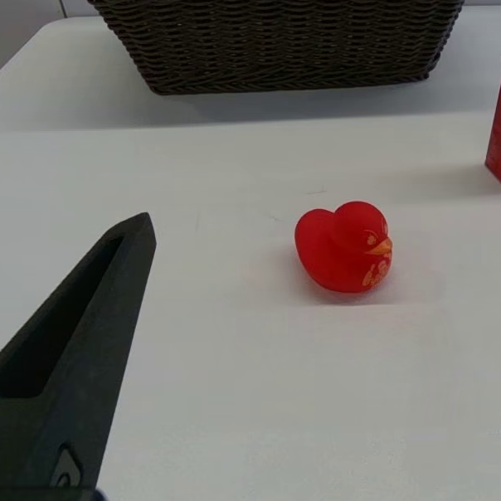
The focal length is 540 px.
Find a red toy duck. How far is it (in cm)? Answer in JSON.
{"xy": [342, 238], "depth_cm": 24.3}
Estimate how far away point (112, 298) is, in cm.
9.2
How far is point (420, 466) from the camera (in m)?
0.195
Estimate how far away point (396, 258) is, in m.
0.280
